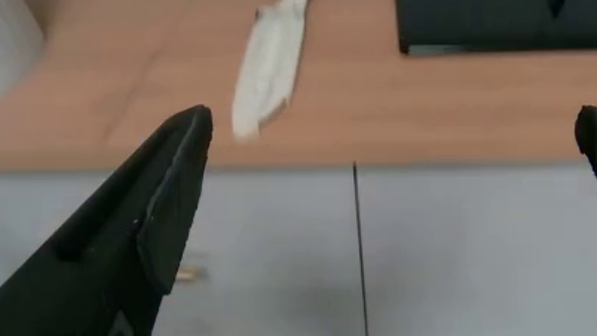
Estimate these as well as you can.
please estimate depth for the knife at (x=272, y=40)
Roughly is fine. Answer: Approx. 0.36 m
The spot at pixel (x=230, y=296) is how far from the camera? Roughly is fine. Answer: Approx. 0.49 m
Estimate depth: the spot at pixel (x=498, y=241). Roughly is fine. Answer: Approx. 0.38 m
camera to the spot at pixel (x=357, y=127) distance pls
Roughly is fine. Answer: Approx. 0.30 m
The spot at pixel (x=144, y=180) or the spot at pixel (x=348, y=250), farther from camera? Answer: The spot at pixel (x=348, y=250)
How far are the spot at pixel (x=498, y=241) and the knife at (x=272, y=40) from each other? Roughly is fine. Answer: Approx. 0.24 m
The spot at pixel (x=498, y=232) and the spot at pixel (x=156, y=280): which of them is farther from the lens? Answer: The spot at pixel (x=498, y=232)
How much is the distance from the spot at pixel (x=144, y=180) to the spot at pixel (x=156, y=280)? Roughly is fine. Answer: Approx. 0.02 m
